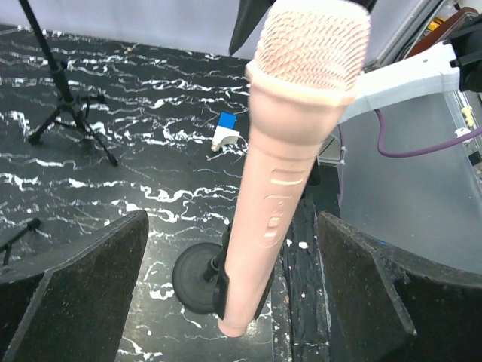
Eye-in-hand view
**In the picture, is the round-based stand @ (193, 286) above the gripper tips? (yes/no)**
No.

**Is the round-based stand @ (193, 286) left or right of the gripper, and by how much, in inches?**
2.7 in left, approximately.

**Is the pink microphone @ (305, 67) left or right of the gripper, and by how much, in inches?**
1.1 in right, approximately.

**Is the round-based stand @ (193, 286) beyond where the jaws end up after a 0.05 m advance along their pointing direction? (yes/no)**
yes

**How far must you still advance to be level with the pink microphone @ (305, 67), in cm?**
2.5 cm ahead.

